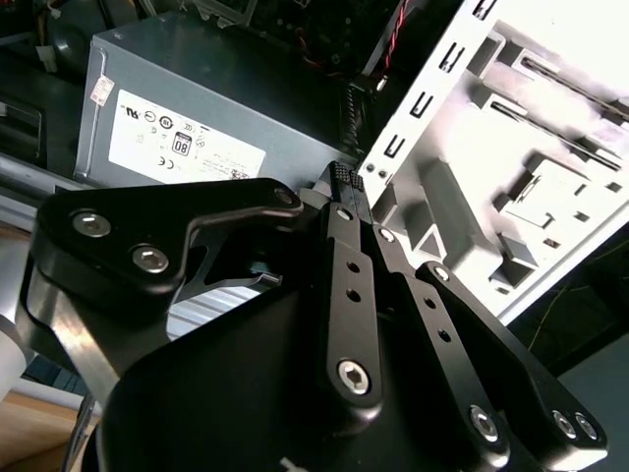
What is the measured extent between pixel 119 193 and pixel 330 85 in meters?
0.24

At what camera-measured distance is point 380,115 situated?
249 mm

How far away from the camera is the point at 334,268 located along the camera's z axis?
0.09 m

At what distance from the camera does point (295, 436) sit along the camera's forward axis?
0.06 metres

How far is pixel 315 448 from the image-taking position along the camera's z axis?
60 millimetres

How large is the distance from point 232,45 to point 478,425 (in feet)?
0.86

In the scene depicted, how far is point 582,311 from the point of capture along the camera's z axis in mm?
1590

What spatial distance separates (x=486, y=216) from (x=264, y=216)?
34.9 centimetres

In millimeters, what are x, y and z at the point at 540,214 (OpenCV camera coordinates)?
(226, -19, 385)

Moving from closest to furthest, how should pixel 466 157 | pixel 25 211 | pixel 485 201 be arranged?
pixel 25 211 → pixel 466 157 → pixel 485 201

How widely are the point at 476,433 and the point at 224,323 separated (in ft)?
0.16

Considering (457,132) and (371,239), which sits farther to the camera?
(457,132)

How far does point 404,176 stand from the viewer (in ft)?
1.24

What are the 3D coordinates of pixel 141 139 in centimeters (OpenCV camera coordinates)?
(-9.1, -5.0, 20.4)

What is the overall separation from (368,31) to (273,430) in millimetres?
299

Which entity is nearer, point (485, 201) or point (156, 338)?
point (156, 338)

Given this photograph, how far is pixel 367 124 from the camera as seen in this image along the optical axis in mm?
260

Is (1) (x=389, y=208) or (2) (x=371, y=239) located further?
(1) (x=389, y=208)

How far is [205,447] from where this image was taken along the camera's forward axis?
0.05m

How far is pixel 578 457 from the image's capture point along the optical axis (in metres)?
0.08

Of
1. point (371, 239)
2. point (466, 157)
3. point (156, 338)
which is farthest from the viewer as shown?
point (466, 157)

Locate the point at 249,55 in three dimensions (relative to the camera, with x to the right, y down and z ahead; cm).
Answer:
(-4.3, -11.9, 25.9)

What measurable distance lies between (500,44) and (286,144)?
0.606ft
